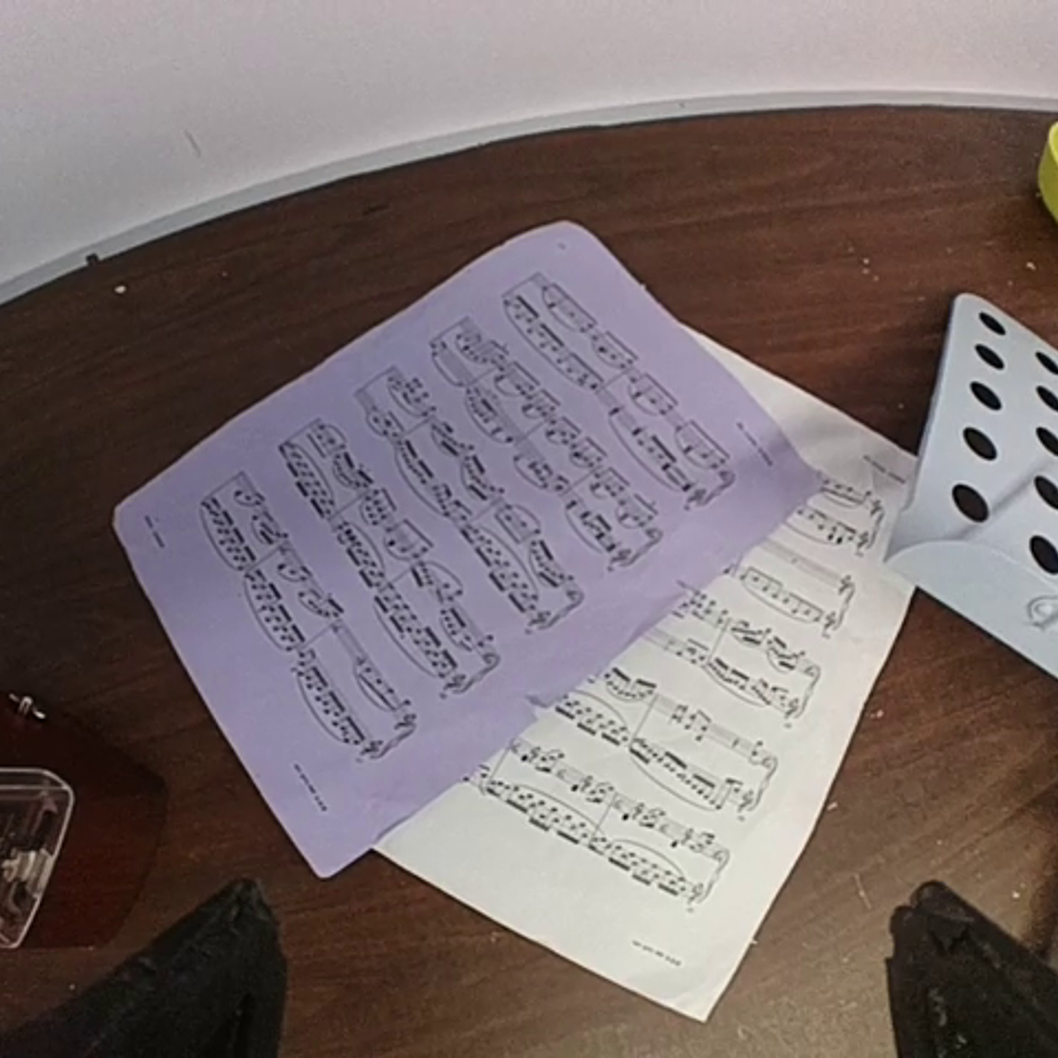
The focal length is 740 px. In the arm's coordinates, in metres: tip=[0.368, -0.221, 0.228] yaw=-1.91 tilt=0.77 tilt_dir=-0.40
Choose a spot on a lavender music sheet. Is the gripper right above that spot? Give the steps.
Lavender music sheet: pixel (444, 523)
Going straight down, the gripper lands at: (552, 849)
Error right in the picture ≈ -0.053 m
Error up in the picture ≈ 0.144 m
Picture right, in the arm's axes = (cos(yaw), sin(yaw)) = (cos(-1.91), sin(-1.91)) = (-0.333, -0.943)
Picture up, in the arm's axes = (-sin(yaw), cos(yaw)) = (0.943, -0.333)
Move = error right × picture right + error up × picture up = -0.053 × (-0.333, -0.943) + 0.144 × (0.943, -0.333) = (0.153, 0.002) m
Target = tip + move = (0.368, -0.221) + (0.153, 0.002) = (0.521, -0.219) m
Distance to move = √(0.153² + 0.002²) = 0.153 m
Lined up (within 0.02 m)? 0.153 ≥ 0.02, so no
